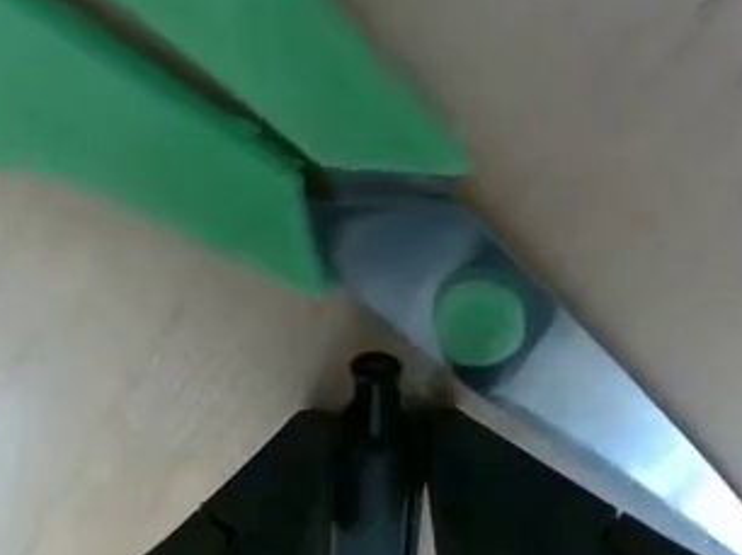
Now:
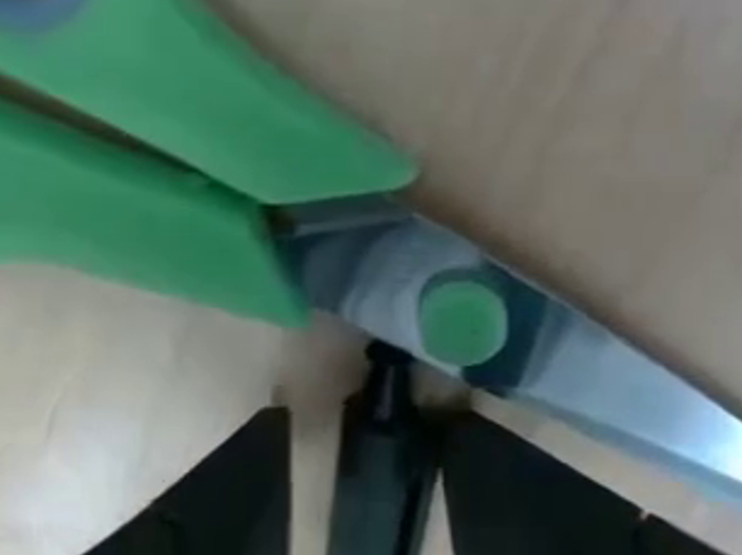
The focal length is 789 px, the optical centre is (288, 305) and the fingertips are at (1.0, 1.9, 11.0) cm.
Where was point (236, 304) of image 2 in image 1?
[259, 262]
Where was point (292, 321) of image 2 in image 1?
[313, 289]
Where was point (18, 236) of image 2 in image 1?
[42, 146]
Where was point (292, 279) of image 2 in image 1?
[319, 248]
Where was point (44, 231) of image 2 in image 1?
[74, 148]
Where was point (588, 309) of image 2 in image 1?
[591, 326]
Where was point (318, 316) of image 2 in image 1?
[337, 290]
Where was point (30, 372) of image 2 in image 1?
[14, 296]
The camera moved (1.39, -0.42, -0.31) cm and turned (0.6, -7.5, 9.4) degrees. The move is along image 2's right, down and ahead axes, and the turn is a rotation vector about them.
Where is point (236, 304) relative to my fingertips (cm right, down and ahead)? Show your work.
Same point in image 1: (259, 262)
Lens distortion: small
Without the rotation = (259, 262) rotated by (-0.6, 7.5, -9.4) degrees = (356, 267)
Parallax in x = 356 - 236 = 120 px
Pixels from centre = 356 - 288 = 68 px
Depth = (focal length × move right - pixels from centre × move ahead) / parallax = (789 × 1.39 - 68 × (-0.31)) / 120 = (1096.71 - (-21.08)) / 120 = 1117.79 / 120 = 9.3 cm
Right of the camera = (x - centre x) × depth / focal length = (236 - 288) × 9.3 / 789 = -0.6 cm
Down from the camera = (y - centre y) × depth / focal length = (304 - 305) × 9.3 / 789 = 0.0 cm
From the fingertips = (right, down, depth) - fingertips = (-0.6, 0.0, 9.3) - (1.0, 1.9, 11.0) = (-1.6, -1.9, -1.7) cm
Would closing now pinch that exact spot? no
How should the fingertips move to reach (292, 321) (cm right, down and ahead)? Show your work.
Same point in image 1: (313, 289)
Lens distortion: small
Without the rotation = (313, 289) rotated by (-0.6, 7.5, -9.4) degrees = (415, 285)
Parallax in x = 415 - 292 = 123 px
Pixels from centre = 415 - 288 = 127 px
Depth = (focal length × move right - pixels from centre × move ahead) / parallax = (789 × 1.39 - 127 × (-0.31)) / 123 = (1096.71 - (-39.37)) / 123 = 1136.08 / 123 = 9.2 cm
Right of the camera = (x - centre x) × depth / focal length = (292 - 288) × 9.2 / 789 = 0.0 cm
Down from the camera = (y - centre y) × depth / focal length = (321 - 305) × 9.2 / 789 = 0.2 cm
From the fingertips = (right, down, depth) - fingertips = (0.0, 0.2, 9.2) - (1.0, 1.9, 11.0) = (-1.0, -1.7, -1.8) cm
Would closing now pinch that exact spot? no
